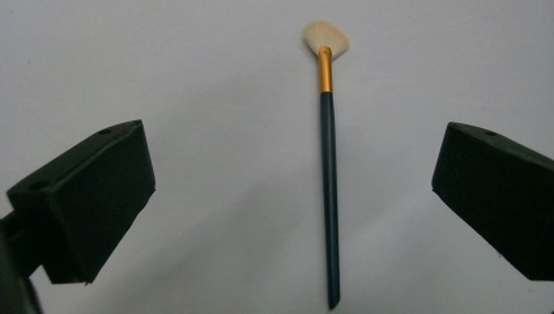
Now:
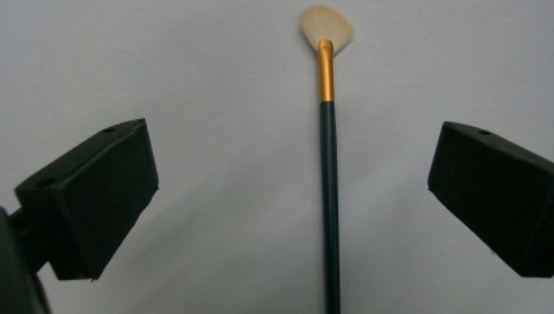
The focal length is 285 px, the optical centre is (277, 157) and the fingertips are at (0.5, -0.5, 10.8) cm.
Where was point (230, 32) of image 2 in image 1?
[244, 41]
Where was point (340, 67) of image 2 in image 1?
[338, 69]
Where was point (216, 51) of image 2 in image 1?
[231, 55]
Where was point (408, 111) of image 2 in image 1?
[404, 108]
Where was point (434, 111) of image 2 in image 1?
[430, 110]
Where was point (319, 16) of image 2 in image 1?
[320, 29]
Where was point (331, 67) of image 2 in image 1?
[330, 68]
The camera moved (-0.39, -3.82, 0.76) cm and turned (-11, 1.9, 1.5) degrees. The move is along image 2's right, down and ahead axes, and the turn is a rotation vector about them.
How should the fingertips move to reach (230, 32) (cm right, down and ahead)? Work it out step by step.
Match in image 1: (244, 41)
Lens distortion: small
Without the rotation = (244, 41) rotated by (11, -1.9, -1.5) degrees = (226, -29)
Disparity in y = -29 - 32 = -61 px
Pixels from centre = -29 - 157 = -186 px
Depth = (focal length * move down - pixels from centre * move ahead) / disparity = (285 * (-3.82) - (-186) * 0.76) / (-61) = (-1088.7 - (-141.36)) / (-61) = -947.34 / (-61) = 15.5 cm
Right of the camera = (x - centre x) * depth / focal length = (230 - 277) * 15.5 / 285 = -2.6 cm
Down from the camera = (y - centre y) * depth / focal length = (32 - 157) * 15.5 / 285 = -6.8 cm
From the fingertips = (right, down, depth) - fingertips = (-2.6, -6.8, 15.5) - (0.5, -0.5, 10.8) = (-3.1, -6.3, 4.7) cm
Between the fingers? no
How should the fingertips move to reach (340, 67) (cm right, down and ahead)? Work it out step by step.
Match in image 1: (338, 69)
Lens distortion: small
Without the rotation = (338, 69) rotated by (11, -1.9, -1.5) degrees = (330, 4)
Disparity in y = 4 - 67 = -63 px
Pixels from centre = 4 - 157 = -153 px
Depth = (focal length * move down - pixels from centre * move ahead) / disparity = (285 * (-3.82) - (-153) * 0.76) / (-63) = (-1088.7 - (-116.28)) / (-63) = -972.42 / (-63) = 15.4 cm
Right of the camera = (x - centre x) * depth / focal length = (340 - 277) * 15.4 / 285 = 3.4 cm
Down from the camera = (y - centre y) * depth / focal length = (67 - 157) * 15.4 / 285 = -4.9 cm
From the fingertips = (right, down, depth) - fingertips = (3.4, -4.9, 15.4) - (0.5, -0.5, 10.8) = (2.9, -4.4, 4.6) cm
Between the fingers? no
